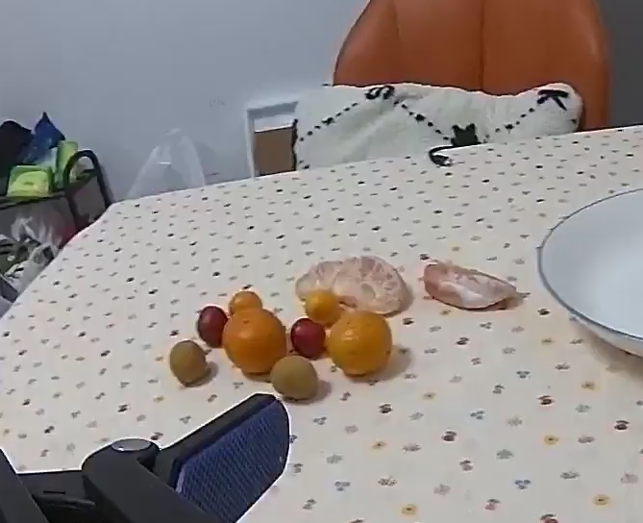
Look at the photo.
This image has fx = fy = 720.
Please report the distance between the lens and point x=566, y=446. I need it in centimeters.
around 34.1 cm

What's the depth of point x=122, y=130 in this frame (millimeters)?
around 2094 mm

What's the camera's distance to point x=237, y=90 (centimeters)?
around 200.0 cm

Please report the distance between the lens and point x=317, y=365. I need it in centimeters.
around 48.3 cm

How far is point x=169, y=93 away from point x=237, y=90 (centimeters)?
around 20.9 cm

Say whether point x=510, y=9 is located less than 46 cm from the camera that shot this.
no

